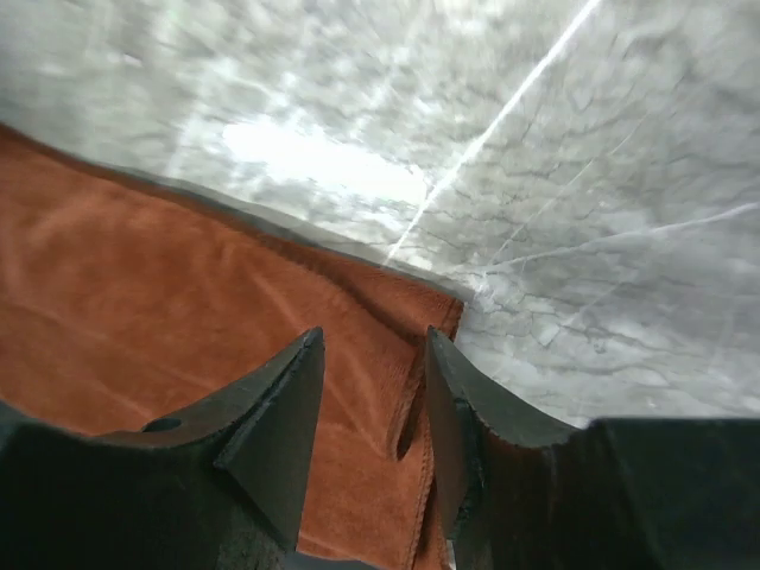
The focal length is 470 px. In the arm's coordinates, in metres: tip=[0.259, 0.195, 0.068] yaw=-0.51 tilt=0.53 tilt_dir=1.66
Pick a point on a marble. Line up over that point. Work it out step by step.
Marble: pixel (544, 157)
Going straight down, the gripper lands at: (421, 269)
Error right in the image ≈ 0.044 m
Error up in the image ≈ 0.050 m
Image right, in the arm's axes = (cos(yaw), sin(yaw)) = (cos(-0.51), sin(-0.51)) = (0.873, -0.488)
Image up, in the arm's axes = (-sin(yaw), cos(yaw)) = (0.488, 0.873)
Move = error right × image right + error up × image up = 0.044 × (0.873, -0.488) + 0.050 × (0.488, 0.873) = (0.063, 0.022) m
New position = tip + move = (0.259, 0.195) + (0.063, 0.022) = (0.322, 0.217) m
Distance to move = √(0.063² + 0.022²) = 0.067 m
Lined up to begin with (within 0.02 m)? 0.067 ≥ 0.02, so no
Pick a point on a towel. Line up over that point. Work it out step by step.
Towel: pixel (144, 296)
Going straight down, the gripper lands at: (421, 269)
Error right in the image ≈ -0.131 m
Error up in the image ≈ -0.020 m
Image right, in the arm's axes = (cos(yaw), sin(yaw)) = (cos(-0.51), sin(-0.51)) = (0.873, -0.488)
Image up, in the arm's axes = (-sin(yaw), cos(yaw)) = (0.488, 0.873)
Move = error right × image right + error up × image up = -0.131 × (0.873, -0.488) + (-0.020) × (0.488, 0.873) = (-0.124, 0.046) m
New position = tip + move = (0.259, 0.195) + (-0.124, 0.046) = (0.135, 0.241) m
Distance to move = √((-0.124)² + 0.046²) = 0.132 m
Lined up to begin with (within 0.02 m)? 0.132 ≥ 0.02, so no
